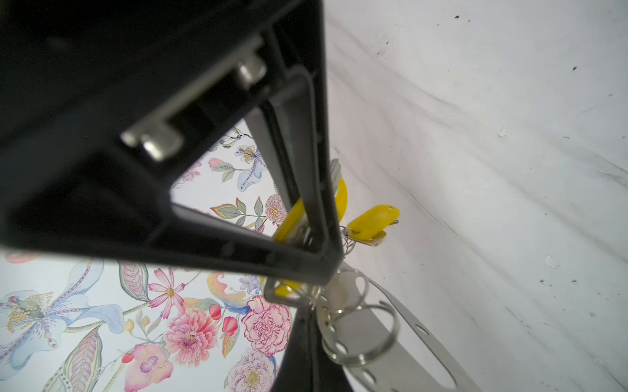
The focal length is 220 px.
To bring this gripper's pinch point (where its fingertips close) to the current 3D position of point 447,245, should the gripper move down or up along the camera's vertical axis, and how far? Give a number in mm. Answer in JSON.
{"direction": "down", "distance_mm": 24}

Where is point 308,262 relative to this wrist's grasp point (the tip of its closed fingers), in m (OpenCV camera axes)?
(0.000, -0.028, -0.021)

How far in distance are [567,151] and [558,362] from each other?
0.716 ft

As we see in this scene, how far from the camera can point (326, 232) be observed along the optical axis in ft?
0.254

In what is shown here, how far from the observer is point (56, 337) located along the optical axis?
1.421ft

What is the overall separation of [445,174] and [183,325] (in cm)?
63.6

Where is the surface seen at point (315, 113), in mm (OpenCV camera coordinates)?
(1, -20, 61)

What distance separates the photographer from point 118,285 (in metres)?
0.496

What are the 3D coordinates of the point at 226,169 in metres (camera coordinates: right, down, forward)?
(-0.260, -0.061, 0.680)

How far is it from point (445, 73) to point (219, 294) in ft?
2.143

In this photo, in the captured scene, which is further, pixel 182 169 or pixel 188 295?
pixel 188 295

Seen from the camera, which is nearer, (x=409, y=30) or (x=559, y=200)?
(x=559, y=200)

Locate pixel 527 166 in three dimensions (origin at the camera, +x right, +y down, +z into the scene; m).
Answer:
(0.232, -0.024, 0.235)

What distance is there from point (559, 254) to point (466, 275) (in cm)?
10.0

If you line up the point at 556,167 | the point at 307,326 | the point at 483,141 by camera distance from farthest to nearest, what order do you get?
1. the point at 483,141
2. the point at 556,167
3. the point at 307,326

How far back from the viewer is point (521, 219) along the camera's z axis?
24.7 cm

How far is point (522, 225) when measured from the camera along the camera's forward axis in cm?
24.8

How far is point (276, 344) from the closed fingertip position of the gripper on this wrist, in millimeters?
645

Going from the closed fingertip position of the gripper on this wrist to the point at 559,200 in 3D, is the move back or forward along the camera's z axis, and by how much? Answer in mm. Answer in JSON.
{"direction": "forward", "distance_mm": 127}

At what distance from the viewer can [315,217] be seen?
2.96 inches

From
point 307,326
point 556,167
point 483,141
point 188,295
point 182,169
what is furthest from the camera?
point 188,295

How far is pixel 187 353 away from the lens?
0.526 meters

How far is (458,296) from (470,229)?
10.2cm

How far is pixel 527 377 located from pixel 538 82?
32.2 centimetres

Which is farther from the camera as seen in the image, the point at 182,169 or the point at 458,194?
the point at 458,194

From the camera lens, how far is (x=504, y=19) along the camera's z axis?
22.8 cm

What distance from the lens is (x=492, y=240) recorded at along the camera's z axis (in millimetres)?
274
